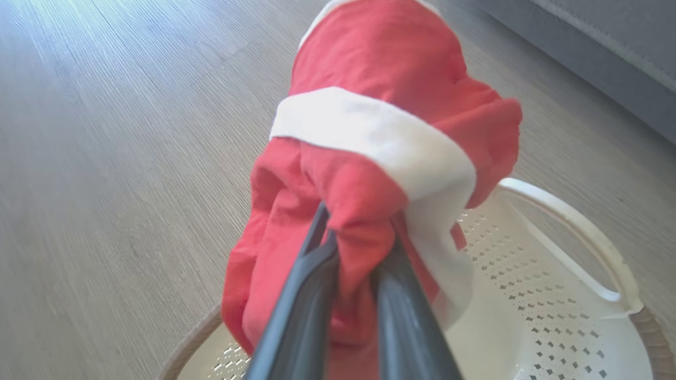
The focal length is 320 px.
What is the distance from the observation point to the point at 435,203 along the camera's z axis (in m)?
0.078

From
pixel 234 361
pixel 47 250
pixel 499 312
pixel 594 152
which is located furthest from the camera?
pixel 47 250

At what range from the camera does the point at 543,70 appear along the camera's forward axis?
1.387 ft

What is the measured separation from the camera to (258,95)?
18.77 inches

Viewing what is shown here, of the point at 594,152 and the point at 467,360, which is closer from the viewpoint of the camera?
the point at 467,360

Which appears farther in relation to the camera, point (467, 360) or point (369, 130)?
point (467, 360)

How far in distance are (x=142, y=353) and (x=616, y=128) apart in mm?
644

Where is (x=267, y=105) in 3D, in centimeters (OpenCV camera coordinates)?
(-10.3, -12.5, 46.9)

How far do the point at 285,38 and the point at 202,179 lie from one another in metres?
0.262

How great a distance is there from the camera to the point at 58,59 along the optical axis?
574 millimetres

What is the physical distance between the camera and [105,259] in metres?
0.426

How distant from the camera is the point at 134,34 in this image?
56.8 centimetres

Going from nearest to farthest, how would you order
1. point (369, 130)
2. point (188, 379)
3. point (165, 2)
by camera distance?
point (369, 130) → point (188, 379) → point (165, 2)

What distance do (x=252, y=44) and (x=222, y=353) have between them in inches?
17.84

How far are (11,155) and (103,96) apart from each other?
16.7 centimetres

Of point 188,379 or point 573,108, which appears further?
point 573,108

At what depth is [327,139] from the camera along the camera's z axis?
7.9 centimetres

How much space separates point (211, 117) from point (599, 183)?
52.9 cm

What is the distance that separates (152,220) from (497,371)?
437mm

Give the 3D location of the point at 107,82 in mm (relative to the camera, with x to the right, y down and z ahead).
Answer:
(-383, -179, 534)

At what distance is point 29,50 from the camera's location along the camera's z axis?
1.963ft

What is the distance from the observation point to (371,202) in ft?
0.219

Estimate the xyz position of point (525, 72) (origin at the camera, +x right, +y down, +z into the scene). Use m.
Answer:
(0.270, -0.170, 0.425)
